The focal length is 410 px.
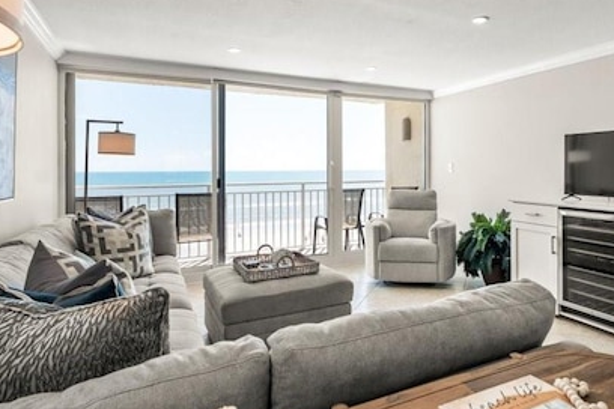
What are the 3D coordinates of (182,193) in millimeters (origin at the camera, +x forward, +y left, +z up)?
(5204, 1441, 161)

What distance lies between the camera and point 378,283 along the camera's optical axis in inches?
171

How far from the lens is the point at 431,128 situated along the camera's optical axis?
545 centimetres

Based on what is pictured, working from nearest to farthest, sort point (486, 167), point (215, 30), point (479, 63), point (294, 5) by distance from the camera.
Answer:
point (294, 5), point (215, 30), point (479, 63), point (486, 167)

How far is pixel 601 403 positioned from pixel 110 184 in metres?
5.94

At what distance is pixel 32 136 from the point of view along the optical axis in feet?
10.8

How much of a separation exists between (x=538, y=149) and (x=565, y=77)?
0.73 meters

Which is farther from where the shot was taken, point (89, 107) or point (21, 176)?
point (89, 107)

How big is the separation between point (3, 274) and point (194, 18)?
2008mm

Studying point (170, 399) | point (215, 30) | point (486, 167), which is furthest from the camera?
point (486, 167)

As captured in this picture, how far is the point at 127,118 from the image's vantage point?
4.72 metres

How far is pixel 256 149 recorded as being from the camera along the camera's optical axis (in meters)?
5.62

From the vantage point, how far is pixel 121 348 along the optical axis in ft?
2.93

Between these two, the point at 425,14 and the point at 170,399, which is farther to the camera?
the point at 425,14

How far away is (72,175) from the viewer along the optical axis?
14.0 ft

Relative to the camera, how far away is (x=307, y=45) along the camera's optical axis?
11.5 ft

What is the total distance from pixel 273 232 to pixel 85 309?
205 inches

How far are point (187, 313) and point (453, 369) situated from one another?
1570 mm

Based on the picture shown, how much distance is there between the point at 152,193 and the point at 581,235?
492 cm

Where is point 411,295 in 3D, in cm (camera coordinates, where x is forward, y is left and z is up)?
(392, -101, -85)

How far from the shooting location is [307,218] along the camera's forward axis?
6205 mm

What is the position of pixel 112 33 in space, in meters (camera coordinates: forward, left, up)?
(3.42, 1.52, 1.37)

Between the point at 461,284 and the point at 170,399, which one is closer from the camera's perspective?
the point at 170,399
